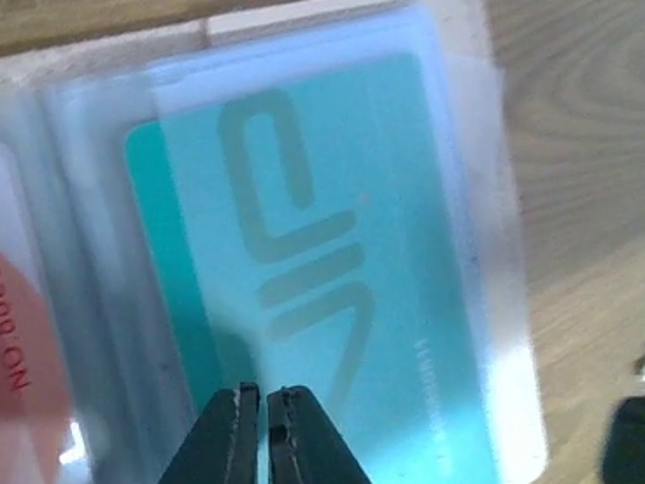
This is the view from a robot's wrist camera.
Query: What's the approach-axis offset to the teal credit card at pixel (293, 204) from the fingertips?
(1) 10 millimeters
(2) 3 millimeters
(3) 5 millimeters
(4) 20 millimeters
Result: (4)
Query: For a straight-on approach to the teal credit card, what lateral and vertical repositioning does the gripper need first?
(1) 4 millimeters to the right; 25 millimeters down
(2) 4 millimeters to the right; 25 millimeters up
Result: (2)
